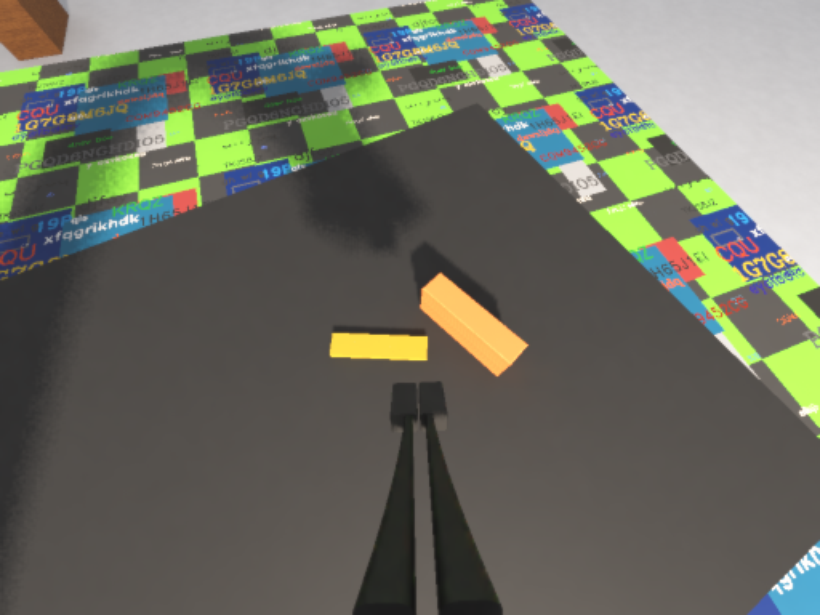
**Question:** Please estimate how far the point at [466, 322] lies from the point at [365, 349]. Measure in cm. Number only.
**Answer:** 8

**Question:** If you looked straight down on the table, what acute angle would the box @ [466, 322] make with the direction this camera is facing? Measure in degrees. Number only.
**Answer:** 47

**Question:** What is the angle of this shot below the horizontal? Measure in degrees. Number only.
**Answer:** 65

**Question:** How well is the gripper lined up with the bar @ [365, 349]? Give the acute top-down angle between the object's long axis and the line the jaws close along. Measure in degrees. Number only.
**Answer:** 4

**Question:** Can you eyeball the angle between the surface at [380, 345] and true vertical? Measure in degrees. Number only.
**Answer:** 90

